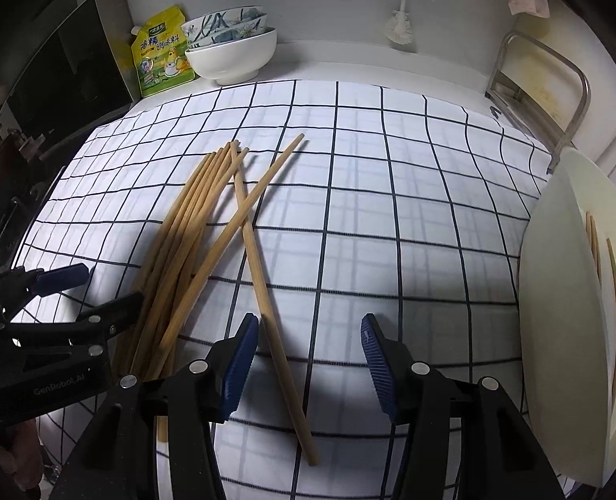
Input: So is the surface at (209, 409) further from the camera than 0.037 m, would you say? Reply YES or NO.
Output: YES.
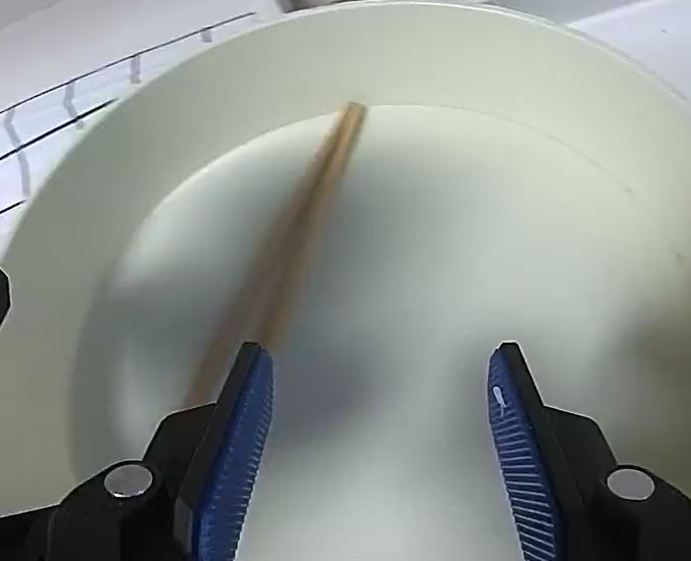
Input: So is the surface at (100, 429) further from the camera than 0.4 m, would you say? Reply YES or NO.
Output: NO.
